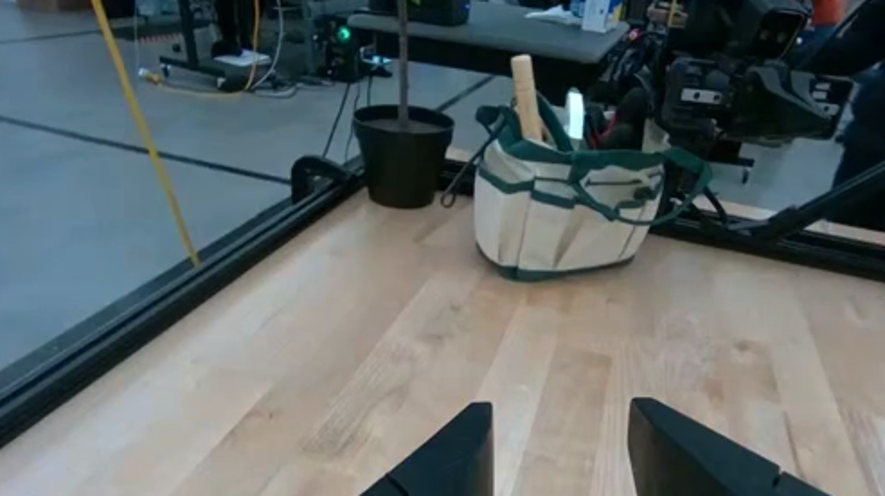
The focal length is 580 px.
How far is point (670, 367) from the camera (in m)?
0.493
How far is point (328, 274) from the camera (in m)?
0.556
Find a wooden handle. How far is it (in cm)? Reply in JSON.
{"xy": [520, 62], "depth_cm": 47.0}
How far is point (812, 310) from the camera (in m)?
0.608
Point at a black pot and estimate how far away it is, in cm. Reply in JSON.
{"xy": [403, 153], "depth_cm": 65.7}
